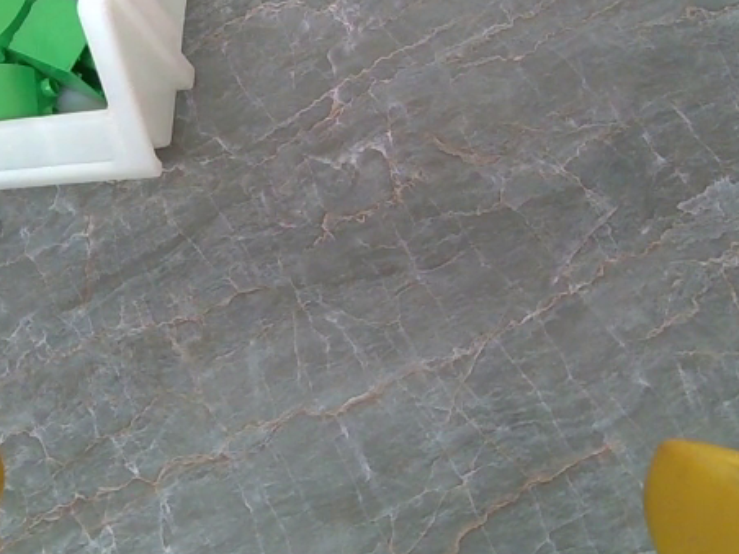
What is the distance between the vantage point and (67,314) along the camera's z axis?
26.6cm

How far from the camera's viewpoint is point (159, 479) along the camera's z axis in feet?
0.79

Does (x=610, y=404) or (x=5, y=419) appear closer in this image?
(x=610, y=404)

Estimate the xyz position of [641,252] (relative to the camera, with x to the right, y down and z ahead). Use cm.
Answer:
(9.4, -0.9, 22.9)

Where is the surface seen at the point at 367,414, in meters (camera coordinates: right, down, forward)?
(-0.001, 0.049, 0.232)

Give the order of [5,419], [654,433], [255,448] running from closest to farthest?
[654,433] → [255,448] → [5,419]

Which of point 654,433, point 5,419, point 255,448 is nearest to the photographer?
point 654,433

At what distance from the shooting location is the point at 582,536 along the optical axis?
21.1cm

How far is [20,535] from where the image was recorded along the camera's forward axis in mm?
245

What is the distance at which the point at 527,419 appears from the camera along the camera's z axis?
222 mm

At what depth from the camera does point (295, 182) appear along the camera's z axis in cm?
26.2

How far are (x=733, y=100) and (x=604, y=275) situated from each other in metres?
0.08

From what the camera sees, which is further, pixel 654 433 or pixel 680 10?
pixel 680 10

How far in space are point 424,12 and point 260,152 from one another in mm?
93

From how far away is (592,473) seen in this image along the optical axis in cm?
21.5

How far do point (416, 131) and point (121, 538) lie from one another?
0.19m

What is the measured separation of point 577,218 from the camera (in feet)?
0.77

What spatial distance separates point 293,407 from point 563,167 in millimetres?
134

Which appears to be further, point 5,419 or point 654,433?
point 5,419

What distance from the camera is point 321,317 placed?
0.803 feet

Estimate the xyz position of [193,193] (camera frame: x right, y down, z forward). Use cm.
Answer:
(-7.6, -3.6, 26.9)

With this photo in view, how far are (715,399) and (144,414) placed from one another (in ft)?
0.66

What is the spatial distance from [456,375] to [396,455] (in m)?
0.04
